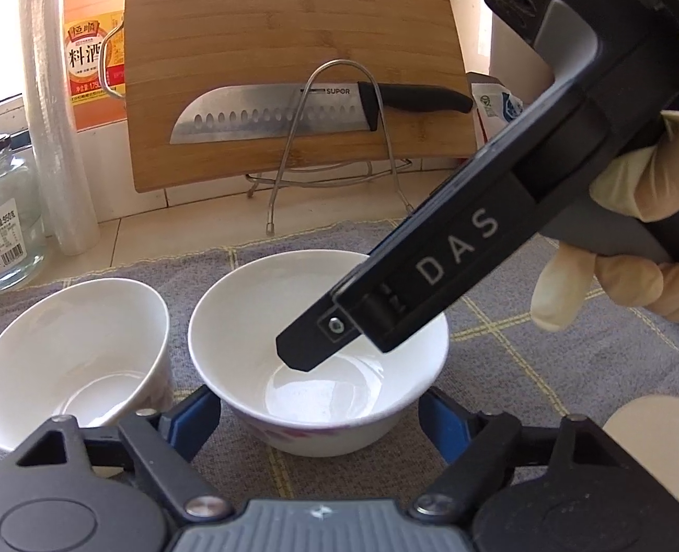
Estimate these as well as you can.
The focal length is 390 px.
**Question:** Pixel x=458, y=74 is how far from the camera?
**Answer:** approximately 38.4 centimetres

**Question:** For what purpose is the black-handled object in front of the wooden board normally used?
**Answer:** It is normally used for cutting and slicing food.

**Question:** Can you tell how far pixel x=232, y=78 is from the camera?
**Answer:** approximately 30.1 centimetres

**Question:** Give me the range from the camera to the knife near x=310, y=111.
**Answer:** approximately 32.7 centimetres

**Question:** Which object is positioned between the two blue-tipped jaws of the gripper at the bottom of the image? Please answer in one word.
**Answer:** Bowl

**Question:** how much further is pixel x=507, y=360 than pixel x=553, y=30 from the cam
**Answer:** approximately 11.7 centimetres

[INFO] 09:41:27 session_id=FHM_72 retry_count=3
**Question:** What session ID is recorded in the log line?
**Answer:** FHM_72

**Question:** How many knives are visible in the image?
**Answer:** One knife

